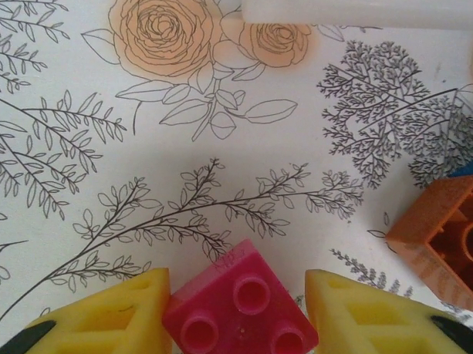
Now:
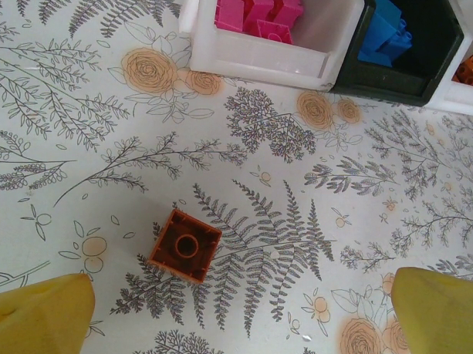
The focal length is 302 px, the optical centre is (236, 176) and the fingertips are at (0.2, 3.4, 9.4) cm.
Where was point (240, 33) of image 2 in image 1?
out of view
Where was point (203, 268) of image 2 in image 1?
out of view
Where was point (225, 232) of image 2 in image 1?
out of view
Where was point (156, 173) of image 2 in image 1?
[180, 253]
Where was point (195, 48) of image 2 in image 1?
out of view
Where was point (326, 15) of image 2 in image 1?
out of view
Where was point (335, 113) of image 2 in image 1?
out of view
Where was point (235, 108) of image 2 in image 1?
[341, 90]
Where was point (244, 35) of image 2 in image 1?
out of view
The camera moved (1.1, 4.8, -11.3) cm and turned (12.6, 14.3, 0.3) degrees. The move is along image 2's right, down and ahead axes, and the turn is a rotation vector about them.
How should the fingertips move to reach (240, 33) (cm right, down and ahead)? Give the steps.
Match in image 1: out of view, so can't triangulate
Estimated depth ≈ 20.7 cm
Right of the camera = (x - centre x) × depth / focal length = (240 - 236) × 20.7 / 302 = 0.3 cm
Down from the camera = (y - centre y) × depth / focal length = (33 - 176) × 20.7 / 302 = -9.8 cm
Offset = (right, down, depth) - fingertips = (0.3, -9.8, 20.7) - (0.2, 3.4, 9.4) = (0.1, -13.2, 11.3) cm
Is that point where the fingertips would close? no
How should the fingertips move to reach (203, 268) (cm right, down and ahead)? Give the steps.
Match in image 1: out of view, so can't triangulate
Estimated depth ≈ 16.7 cm
Right of the camera = (x - centre x) × depth / focal length = (203 - 236) × 16.7 / 302 = -1.8 cm
Down from the camera = (y - centre y) × depth / focal length = (268 - 176) × 16.7 / 302 = 5.1 cm
Offset = (right, down, depth) - fingertips = (-1.8, 5.1, 16.7) - (0.2, 3.4, 9.4) = (-2.0, 1.7, 7.3) cm
Is that point where the fingertips would close? no
